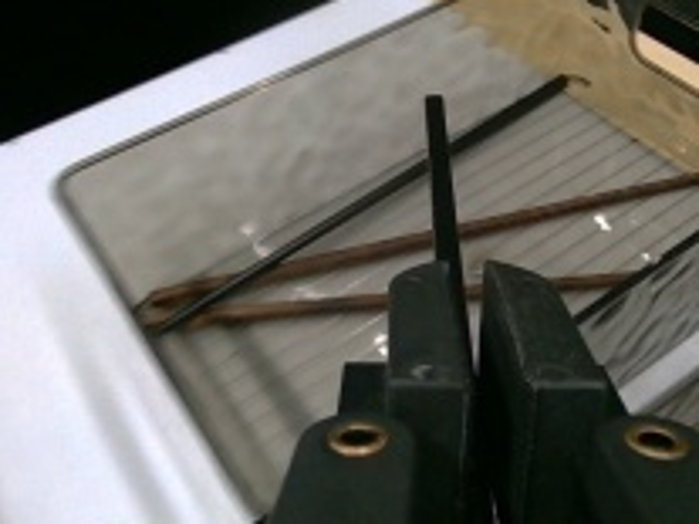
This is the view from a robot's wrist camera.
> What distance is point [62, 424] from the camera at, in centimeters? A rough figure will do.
The depth is 28 centimeters.
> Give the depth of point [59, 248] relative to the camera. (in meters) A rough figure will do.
Close to 0.34 meters.
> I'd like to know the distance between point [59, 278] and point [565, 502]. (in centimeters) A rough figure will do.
Looks like 30 centimeters.
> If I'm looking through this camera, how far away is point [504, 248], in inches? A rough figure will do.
I'd say 12 inches.
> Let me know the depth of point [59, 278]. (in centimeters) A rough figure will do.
Maybe 33 centimeters.
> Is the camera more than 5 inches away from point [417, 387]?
no
